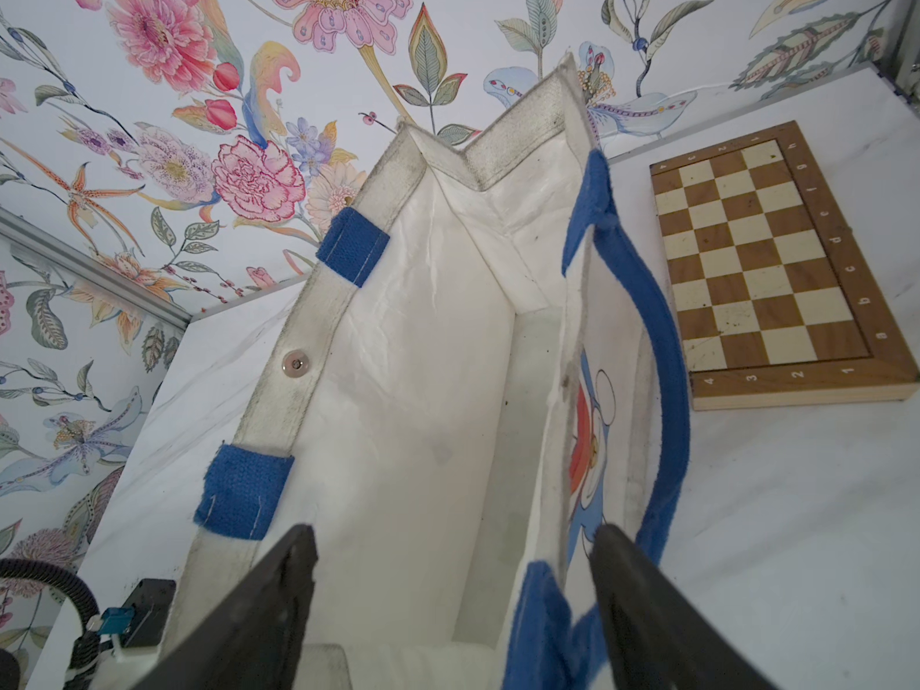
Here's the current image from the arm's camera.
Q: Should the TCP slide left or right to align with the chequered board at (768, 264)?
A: Right for the chequered board at (768, 264).
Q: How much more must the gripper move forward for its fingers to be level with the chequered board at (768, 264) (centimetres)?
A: Approx. 23.3 cm.
